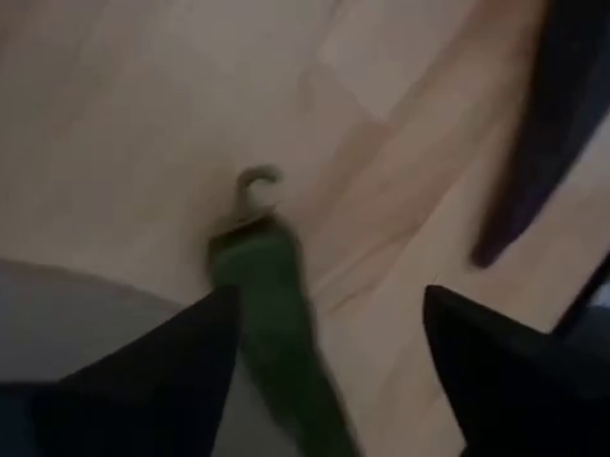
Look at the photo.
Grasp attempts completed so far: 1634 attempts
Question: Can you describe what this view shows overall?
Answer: A dim, blurry close-up looks down on a wooden surface with a long vegetable between two black gripper fingers. A dark, tapered object lies off to one side, and a grey area with a curved edge fills part of the opposite side.

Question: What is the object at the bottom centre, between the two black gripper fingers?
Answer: It looks like a long pepper with a hooked stem.

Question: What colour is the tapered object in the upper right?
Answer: It is a very dark purple, almost black.

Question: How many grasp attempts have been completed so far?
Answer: 1634 grasp attempts have been completed so far.

Question: which is deeper point (366, 284) or the pepper at (270, 316)
Answer: point (366, 284)

